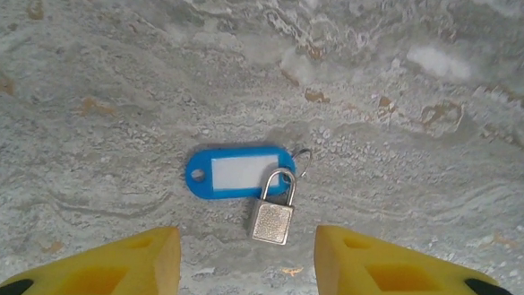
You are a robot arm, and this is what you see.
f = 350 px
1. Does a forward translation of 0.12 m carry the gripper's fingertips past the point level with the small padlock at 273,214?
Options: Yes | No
Yes
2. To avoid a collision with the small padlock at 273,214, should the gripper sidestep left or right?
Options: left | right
left
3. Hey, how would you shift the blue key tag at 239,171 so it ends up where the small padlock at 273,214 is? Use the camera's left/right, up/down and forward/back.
right: 0.015 m, then down: 0.019 m, then back: 0.002 m
